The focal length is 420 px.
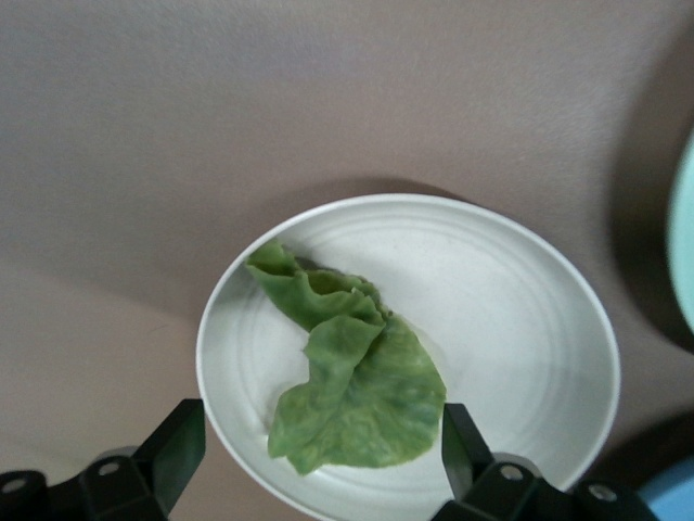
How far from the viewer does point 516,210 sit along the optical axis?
0.600 ft

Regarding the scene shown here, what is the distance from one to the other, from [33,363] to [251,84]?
222 millimetres

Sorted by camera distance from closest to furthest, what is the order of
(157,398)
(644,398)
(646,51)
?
(646,51)
(644,398)
(157,398)

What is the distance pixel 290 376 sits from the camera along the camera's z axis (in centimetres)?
22.1

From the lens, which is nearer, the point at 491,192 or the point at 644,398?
the point at 491,192

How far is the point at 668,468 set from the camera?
8.59 inches

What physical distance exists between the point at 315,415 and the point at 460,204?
0.122 meters

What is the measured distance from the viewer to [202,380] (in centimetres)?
20.9

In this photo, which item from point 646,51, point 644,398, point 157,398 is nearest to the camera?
point 646,51

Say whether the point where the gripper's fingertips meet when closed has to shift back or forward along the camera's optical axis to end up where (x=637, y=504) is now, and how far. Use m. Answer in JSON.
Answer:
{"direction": "back", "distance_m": 0.069}

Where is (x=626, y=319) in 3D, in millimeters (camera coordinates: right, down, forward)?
(128, 25, 194)

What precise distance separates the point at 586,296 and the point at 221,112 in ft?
0.568

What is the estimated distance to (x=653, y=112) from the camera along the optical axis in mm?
163

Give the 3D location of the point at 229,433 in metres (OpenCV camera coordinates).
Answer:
(-0.065, 0.090, 0.224)

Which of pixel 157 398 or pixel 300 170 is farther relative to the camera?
pixel 157 398

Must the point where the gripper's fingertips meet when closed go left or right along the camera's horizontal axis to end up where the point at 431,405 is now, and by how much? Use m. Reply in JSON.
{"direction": "right", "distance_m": 0.049}

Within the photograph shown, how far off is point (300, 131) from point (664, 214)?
0.158 metres

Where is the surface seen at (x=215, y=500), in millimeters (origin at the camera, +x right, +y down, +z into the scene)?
(-92, 160, 284)

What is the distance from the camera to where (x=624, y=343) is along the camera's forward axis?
199 millimetres

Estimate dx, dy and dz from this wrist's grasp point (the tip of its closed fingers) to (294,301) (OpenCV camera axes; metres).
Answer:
(-0.014, -0.046, 0.022)

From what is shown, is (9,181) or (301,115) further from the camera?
(9,181)

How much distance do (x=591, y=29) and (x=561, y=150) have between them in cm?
4.4

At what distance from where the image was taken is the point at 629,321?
0.194 m

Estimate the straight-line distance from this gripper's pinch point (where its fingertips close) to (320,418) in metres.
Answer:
0.044

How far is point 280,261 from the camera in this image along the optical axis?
0.184 m

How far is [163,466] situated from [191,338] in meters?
0.122

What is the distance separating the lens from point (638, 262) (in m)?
0.183
